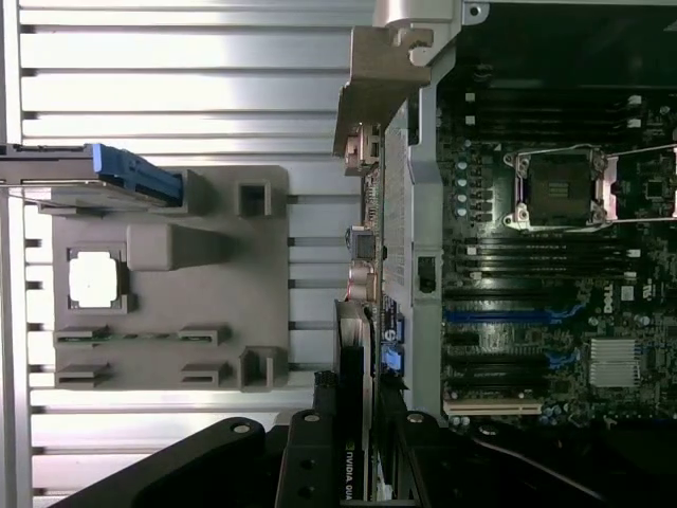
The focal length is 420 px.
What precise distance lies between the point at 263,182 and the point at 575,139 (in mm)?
284

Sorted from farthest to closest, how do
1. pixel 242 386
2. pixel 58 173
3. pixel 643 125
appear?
pixel 643 125
pixel 242 386
pixel 58 173

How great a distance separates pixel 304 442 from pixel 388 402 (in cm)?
3.8

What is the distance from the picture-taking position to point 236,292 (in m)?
0.391

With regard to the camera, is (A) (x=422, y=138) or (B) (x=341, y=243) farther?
(B) (x=341, y=243)

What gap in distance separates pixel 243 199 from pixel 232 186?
0.127 ft

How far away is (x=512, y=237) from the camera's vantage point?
0.379 metres

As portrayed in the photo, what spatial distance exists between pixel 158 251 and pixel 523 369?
1.077ft

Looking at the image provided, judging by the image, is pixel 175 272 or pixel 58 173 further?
pixel 175 272

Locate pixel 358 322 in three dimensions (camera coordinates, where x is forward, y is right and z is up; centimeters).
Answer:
(14.1, 0.7, -2.1)

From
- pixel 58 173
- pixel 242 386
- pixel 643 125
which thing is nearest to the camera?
pixel 58 173

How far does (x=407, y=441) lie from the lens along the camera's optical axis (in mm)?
95

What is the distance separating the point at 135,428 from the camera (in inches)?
15.70

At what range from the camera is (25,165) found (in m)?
0.236

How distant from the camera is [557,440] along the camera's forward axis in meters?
0.363

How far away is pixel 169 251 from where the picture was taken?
0.250m

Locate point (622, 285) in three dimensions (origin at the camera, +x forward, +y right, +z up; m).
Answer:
(0.383, 0.265, -0.025)

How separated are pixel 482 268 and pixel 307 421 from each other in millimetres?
308

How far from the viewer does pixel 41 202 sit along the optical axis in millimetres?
325

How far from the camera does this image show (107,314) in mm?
387

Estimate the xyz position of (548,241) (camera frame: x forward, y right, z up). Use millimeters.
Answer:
(380, 193, 16)

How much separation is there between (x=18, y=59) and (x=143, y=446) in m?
0.386

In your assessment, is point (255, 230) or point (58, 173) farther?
point (255, 230)
